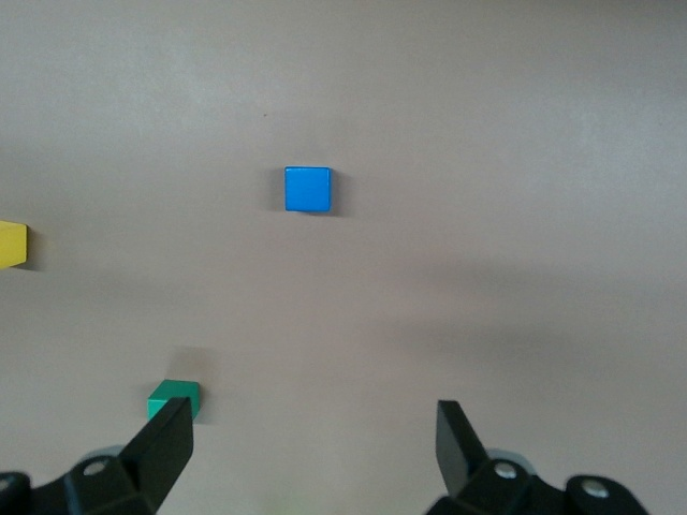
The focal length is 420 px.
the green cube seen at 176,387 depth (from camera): 56.5 centimetres
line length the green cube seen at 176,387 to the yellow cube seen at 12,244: 27.2 centimetres
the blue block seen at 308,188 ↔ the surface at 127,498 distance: 39.5 centimetres
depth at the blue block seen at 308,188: 46.5 centimetres
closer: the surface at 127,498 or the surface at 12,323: The surface at 127,498
